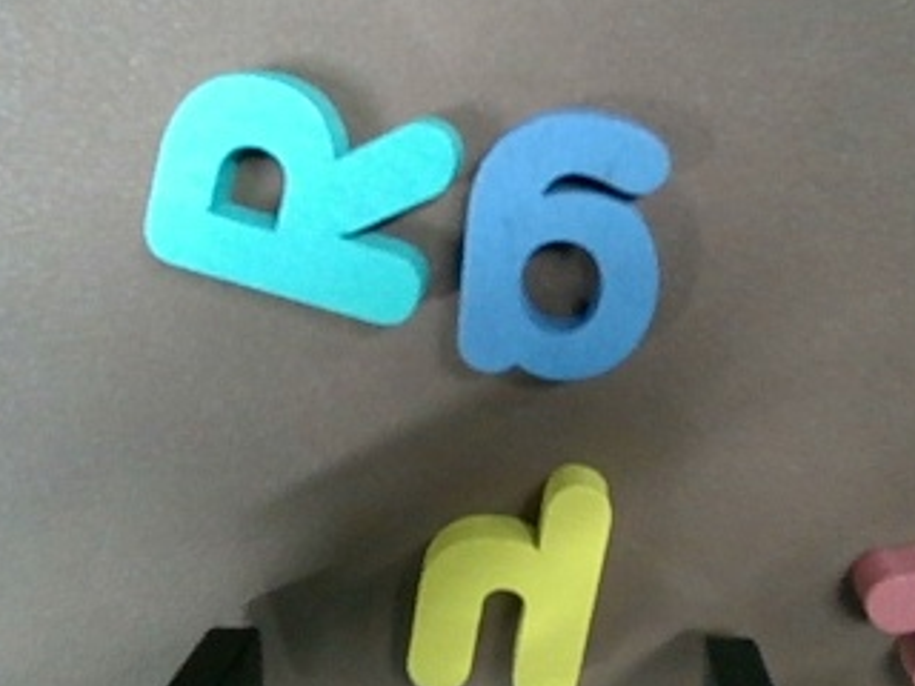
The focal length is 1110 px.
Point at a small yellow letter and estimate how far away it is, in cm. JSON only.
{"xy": [487, 555], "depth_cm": 14.4}
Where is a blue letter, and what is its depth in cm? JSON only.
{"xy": [561, 178], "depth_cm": 13.5}
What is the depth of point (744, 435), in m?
0.147
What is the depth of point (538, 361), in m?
0.136
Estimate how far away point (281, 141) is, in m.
0.129
